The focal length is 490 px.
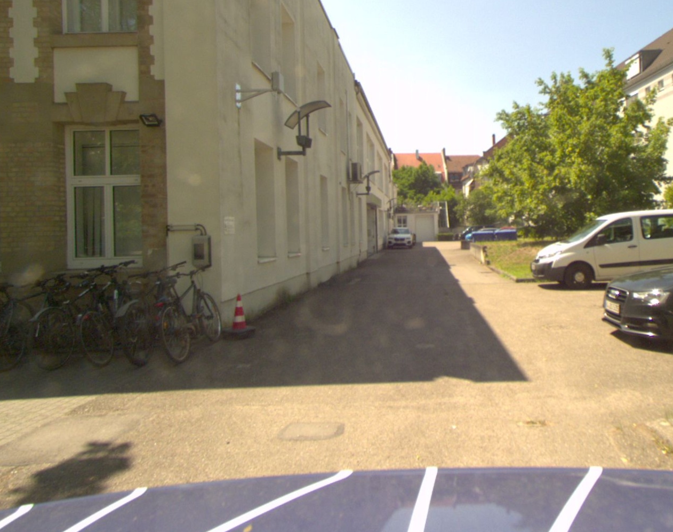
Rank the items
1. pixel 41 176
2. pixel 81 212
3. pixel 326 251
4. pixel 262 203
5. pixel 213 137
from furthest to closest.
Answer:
1. pixel 326 251
2. pixel 262 203
3. pixel 81 212
4. pixel 41 176
5. pixel 213 137

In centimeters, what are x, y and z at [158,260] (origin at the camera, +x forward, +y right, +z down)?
(802, -256, -12)

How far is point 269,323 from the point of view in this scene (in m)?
9.42

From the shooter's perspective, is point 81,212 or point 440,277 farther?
point 440,277

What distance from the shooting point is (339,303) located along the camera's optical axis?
11500 millimetres

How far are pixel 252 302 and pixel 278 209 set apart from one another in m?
2.41

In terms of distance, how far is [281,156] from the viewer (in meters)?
10.9

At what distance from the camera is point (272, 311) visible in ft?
33.9

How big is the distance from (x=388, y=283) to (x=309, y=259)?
3.42 meters

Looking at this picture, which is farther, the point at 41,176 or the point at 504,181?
the point at 504,181

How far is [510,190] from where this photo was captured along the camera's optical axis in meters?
21.6

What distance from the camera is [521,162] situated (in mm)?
20832

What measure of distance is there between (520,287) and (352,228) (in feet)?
33.2

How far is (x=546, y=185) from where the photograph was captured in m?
17.2

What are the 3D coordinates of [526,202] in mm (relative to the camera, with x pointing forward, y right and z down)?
(21102, 8894, -2902)

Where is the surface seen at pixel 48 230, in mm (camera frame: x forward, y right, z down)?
(8316, -4170, -583)

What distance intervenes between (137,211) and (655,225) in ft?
40.2

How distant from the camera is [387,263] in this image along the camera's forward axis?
957 inches

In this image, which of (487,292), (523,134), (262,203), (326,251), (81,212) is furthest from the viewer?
(523,134)

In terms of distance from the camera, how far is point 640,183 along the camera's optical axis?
16380mm

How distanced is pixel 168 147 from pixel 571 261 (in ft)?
28.9

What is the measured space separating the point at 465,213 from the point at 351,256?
5056 cm
